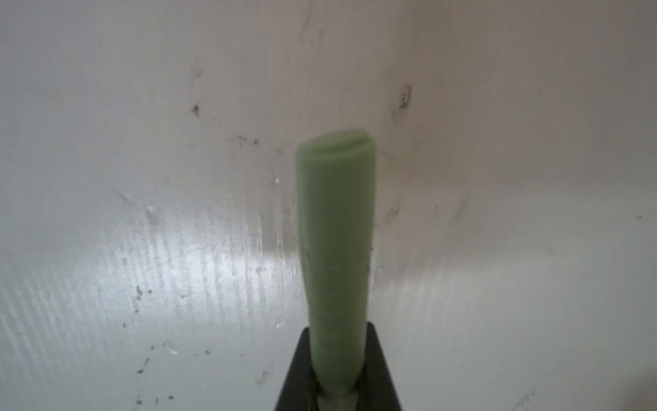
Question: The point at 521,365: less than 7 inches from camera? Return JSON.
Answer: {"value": true}

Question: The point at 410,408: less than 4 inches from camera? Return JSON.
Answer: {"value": false}

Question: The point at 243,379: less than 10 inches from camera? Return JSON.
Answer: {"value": true}

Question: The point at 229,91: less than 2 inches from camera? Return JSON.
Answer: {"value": false}

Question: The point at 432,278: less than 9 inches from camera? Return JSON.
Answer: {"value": true}

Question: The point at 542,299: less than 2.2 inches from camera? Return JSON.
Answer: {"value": false}

